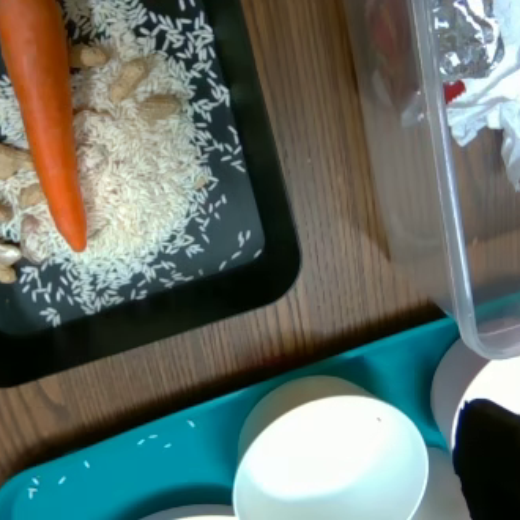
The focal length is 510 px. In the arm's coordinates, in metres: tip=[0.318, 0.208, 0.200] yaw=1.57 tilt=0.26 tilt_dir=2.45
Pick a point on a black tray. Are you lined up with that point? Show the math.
Black tray: at (3, 345)
Where the gripper would land: (154, 209)
Error right in the image ≈ -0.087 m
Error up in the image ≈ -0.077 m
Image right, in the arm's axes = (cos(yaw), sin(yaw)) = (cos(1.57), sin(1.57)) = (0.001, 1.000)
Image up, in the arm's axes = (-sin(yaw), cos(yaw)) = (-1.000, 0.001)
Move = error right * image right + error up * image up = -0.087 * (0.001, 1.000) + (-0.077) * (-1.000, 0.001) = (0.077, -0.087) m
Target = tip + move = (0.318, 0.208) + (0.077, -0.087) = (0.395, 0.121) m
Length of the move = sqrt(0.077^2 + (-0.087)^2) = 0.116 m
Lined up (within 0.02 m)? 0.116 >= 0.02, so no
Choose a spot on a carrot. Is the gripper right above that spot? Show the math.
Carrot: at (29, 14)
Where the gripper would land: (154, 209)
Error right in the image ≈ -0.055 m
Error up in the image ≈ 0.095 m
Image right, in the arm's axes = (cos(yaw), sin(yaw)) = (cos(1.57), sin(1.57)) = (0.001, 1.000)
Image up, in the arm's axes = (-sin(yaw), cos(yaw)) = (-1.000, 0.001)
Move = error right * image right + error up * image up = -0.055 * (0.001, 1.000) + 0.095 * (-1.000, 0.001) = (-0.095, -0.055) m
Target = tip + move = (0.318, 0.208) + (-0.095, -0.055) = (0.223, 0.153) m
Length of the move = sqrt((-0.095)^2 + (-0.055)^2) = 0.110 m
Lined up (within 0.02 m)? 0.110 >= 0.02, so no
